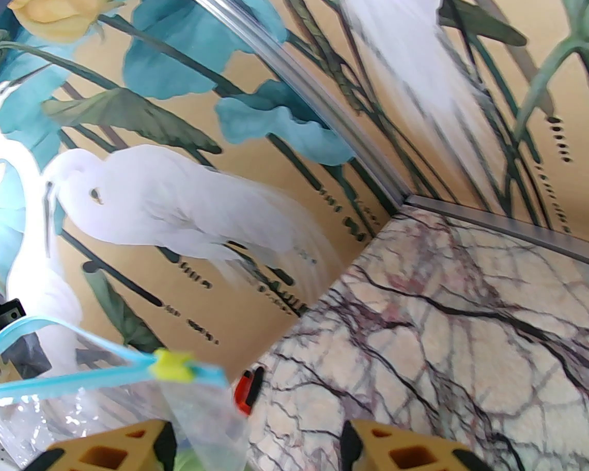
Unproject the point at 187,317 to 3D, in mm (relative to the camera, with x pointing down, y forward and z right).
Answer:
(162, 648, -209)

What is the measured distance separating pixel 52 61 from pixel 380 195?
28.29 inches

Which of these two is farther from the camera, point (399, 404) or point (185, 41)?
point (185, 41)

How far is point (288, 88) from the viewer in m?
0.608

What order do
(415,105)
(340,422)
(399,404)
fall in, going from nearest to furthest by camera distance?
1. (399,404)
2. (340,422)
3. (415,105)

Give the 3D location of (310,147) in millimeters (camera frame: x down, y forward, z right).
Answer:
(-165, 645, 32)

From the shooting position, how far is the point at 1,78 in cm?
43.4

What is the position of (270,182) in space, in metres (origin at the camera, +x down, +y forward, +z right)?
(-0.098, 0.639, -0.043)

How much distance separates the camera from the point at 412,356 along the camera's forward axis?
0.389 meters

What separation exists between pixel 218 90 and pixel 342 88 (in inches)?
8.66

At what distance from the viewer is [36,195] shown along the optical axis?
0.515m

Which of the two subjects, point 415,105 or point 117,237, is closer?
point 415,105

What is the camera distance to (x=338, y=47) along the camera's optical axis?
1.436 ft

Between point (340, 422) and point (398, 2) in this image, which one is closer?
point (398, 2)

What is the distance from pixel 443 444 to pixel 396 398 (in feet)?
1.109

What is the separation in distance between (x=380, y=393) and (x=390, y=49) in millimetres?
412

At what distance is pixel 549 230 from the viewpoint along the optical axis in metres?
0.352

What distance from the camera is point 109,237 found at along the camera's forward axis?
1.886 feet

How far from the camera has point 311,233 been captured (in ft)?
2.240

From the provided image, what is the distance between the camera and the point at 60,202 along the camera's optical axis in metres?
0.534

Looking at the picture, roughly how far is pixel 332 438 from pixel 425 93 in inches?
17.32

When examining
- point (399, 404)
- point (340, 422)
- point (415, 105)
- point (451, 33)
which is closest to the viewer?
point (451, 33)

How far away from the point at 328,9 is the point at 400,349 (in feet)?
1.449
